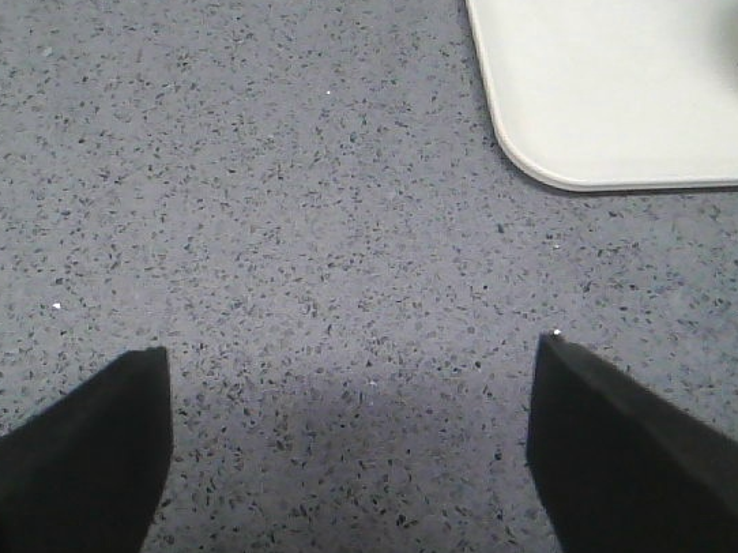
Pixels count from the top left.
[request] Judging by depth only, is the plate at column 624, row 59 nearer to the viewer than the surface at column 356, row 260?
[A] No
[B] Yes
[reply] A
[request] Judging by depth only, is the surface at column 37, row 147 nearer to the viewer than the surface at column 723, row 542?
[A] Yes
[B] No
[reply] B
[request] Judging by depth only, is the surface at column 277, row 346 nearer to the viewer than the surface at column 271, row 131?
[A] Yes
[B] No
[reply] A
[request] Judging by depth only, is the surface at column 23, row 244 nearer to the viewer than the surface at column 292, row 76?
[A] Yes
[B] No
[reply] A
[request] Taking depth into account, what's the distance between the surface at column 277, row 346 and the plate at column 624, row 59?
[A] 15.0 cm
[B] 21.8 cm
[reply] B
